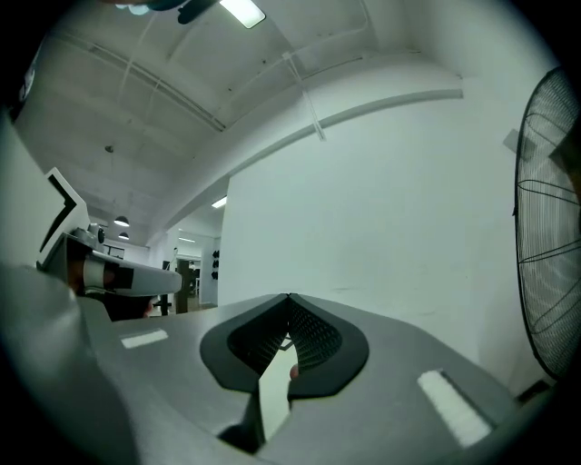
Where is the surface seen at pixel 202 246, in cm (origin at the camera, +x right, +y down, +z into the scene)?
(-291.3, 59.5, 404.1)

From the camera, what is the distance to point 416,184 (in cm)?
50.1

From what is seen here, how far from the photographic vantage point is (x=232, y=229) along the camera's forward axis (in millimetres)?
1106

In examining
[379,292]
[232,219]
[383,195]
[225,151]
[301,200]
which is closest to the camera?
[379,292]

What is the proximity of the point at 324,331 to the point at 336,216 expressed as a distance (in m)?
0.658

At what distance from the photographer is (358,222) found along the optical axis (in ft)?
2.016

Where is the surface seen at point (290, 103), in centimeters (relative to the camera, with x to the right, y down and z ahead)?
(-1.4, -129.2, 113.3)

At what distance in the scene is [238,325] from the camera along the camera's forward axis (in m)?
0.061

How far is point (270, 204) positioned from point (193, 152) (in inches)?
117.09

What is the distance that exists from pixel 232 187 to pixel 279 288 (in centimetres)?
106.1

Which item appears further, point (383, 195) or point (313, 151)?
point (313, 151)

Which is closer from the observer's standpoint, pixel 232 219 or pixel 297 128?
pixel 297 128

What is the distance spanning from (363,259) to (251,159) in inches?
47.85

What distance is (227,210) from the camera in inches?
48.43

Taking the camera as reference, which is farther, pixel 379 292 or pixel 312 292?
pixel 312 292

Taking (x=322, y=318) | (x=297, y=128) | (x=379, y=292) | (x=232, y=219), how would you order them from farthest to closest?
(x=232, y=219)
(x=297, y=128)
(x=379, y=292)
(x=322, y=318)

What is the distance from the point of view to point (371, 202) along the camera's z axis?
601 mm

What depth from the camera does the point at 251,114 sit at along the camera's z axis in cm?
152.8

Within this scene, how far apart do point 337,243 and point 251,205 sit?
2.379ft

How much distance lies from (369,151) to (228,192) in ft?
4.186

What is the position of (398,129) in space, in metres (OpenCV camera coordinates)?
(0.644, -0.594, 0.586)

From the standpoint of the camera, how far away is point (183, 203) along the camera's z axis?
6.579 feet

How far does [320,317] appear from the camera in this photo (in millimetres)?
71
